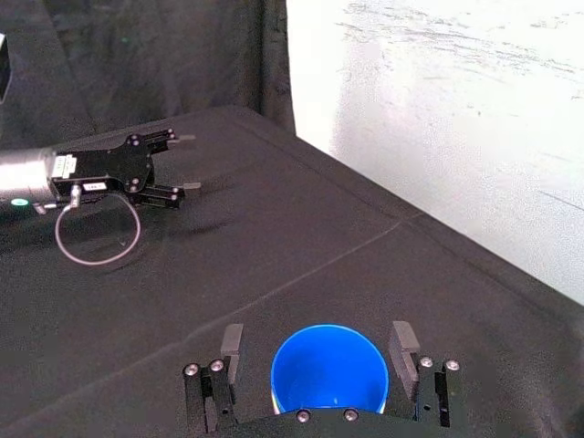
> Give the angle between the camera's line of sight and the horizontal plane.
36 degrees
